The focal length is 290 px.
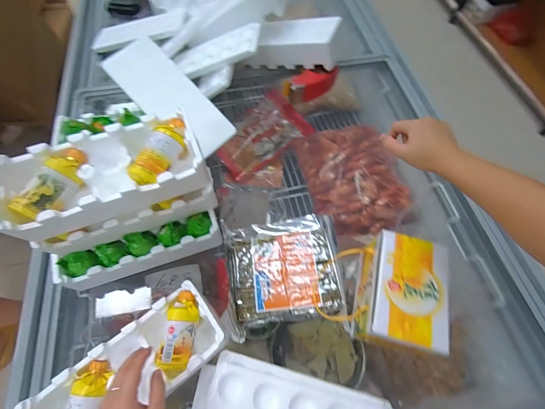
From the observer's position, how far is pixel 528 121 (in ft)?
6.311

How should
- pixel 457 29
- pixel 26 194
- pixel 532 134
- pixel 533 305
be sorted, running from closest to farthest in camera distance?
1. pixel 26 194
2. pixel 533 305
3. pixel 532 134
4. pixel 457 29

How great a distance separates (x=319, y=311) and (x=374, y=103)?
0.732 meters

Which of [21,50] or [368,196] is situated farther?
[21,50]

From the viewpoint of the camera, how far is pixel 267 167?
3.102ft

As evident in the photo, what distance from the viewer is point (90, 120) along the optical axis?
2.167 feet

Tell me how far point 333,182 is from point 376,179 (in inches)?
4.68

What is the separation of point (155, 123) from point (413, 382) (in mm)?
769

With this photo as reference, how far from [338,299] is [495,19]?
103.86 inches

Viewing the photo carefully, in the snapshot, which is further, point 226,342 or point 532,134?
point 532,134

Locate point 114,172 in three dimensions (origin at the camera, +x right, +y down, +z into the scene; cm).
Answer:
(-25.0, -5.1, 45.9)

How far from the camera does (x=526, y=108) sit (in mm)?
1902

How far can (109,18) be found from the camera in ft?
3.155

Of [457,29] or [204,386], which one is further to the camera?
[457,29]

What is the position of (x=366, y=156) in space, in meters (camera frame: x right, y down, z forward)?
(0.256, -0.131, 0.790)

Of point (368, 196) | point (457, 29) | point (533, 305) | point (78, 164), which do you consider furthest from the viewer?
point (457, 29)

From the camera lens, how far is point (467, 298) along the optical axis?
0.673m

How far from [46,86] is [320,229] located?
1.263 meters

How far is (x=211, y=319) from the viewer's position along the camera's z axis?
468 mm

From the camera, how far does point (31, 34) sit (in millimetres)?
1093

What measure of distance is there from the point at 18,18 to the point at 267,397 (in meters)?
1.427

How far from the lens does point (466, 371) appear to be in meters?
0.718

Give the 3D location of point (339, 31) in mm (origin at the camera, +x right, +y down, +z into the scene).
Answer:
(204, -525, 882)
